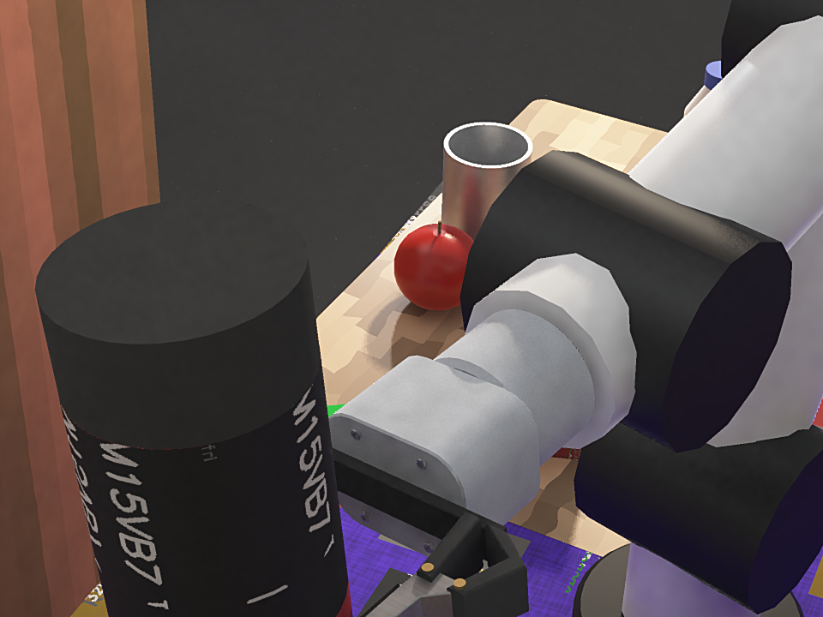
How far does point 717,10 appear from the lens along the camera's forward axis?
3.435 meters

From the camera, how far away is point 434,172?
2918 mm

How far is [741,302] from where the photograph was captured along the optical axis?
76.8cm

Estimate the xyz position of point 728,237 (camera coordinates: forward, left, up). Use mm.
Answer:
(757, -138, 31)

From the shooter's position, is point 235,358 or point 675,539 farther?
point 675,539

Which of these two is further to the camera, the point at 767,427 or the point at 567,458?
the point at 567,458

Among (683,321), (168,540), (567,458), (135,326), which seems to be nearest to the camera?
(135,326)

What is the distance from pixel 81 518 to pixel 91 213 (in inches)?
13.60

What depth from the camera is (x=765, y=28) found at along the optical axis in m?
0.864

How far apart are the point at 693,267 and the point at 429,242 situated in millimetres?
558

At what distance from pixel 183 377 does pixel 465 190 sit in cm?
81.4

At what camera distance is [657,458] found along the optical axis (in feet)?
3.046

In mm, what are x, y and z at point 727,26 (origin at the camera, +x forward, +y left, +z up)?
(877, -160, 143)

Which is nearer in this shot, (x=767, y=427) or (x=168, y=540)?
(x=168, y=540)

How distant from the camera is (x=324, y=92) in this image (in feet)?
10.281

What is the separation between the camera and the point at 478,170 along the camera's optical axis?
1.313m

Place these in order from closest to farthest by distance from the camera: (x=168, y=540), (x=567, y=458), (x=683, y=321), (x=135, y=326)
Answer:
(x=135, y=326), (x=168, y=540), (x=683, y=321), (x=567, y=458)

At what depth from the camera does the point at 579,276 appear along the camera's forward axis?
29.66 inches

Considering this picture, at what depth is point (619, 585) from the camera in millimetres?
1043

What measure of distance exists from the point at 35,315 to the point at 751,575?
0.899m

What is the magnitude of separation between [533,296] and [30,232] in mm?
922

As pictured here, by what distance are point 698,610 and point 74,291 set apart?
527mm

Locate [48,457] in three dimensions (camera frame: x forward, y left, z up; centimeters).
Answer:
(171.1, 35.8, -14.7)
